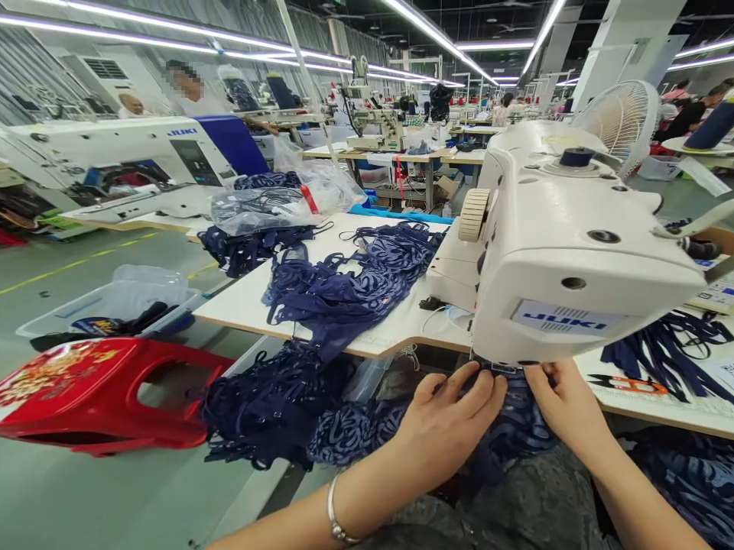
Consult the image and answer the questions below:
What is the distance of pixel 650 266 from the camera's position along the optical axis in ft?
0.226

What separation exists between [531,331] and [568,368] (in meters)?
0.168

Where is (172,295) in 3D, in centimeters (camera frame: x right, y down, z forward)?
(-98.5, 14.3, 160.2)

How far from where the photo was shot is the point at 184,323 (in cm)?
151.5

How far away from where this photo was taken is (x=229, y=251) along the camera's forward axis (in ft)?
2.821

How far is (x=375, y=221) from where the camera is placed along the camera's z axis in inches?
32.02

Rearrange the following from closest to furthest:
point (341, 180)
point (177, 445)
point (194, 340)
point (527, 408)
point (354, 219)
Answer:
point (527, 408)
point (354, 219)
point (341, 180)
point (177, 445)
point (194, 340)

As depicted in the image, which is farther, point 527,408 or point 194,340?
point 194,340

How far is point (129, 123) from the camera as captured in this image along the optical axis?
913 millimetres

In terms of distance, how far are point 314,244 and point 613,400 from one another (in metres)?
0.804

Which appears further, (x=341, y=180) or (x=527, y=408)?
(x=341, y=180)

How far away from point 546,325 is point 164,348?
1.408 meters

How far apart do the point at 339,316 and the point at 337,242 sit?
0.379 meters

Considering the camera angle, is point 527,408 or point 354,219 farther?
point 354,219

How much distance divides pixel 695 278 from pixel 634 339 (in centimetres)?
46.9

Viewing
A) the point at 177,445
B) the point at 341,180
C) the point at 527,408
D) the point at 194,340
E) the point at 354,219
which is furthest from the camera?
the point at 194,340

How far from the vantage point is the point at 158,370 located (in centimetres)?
180.2

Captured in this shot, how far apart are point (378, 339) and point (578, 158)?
0.443 meters

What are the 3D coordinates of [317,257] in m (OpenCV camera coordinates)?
(-0.122, -0.064, 0.714)

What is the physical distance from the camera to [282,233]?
0.787m

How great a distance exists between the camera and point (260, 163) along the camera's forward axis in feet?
4.150

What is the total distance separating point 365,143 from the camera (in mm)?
1983

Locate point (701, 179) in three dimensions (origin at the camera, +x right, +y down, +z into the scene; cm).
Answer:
(70.2, -27.3, 34.4)
